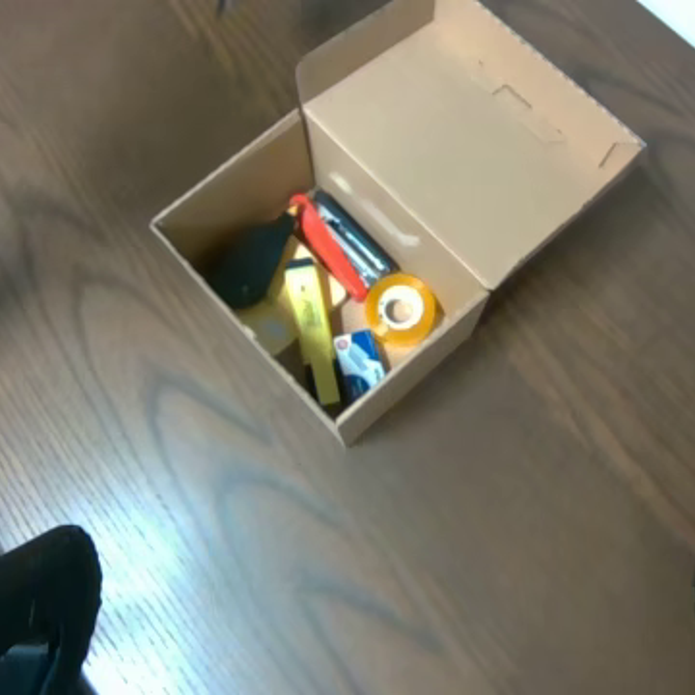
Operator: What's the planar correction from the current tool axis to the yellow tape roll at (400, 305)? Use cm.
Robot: 0.7 cm to the right, 10.9 cm down.
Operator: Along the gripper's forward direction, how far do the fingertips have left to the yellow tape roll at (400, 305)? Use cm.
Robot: 39.8 cm.
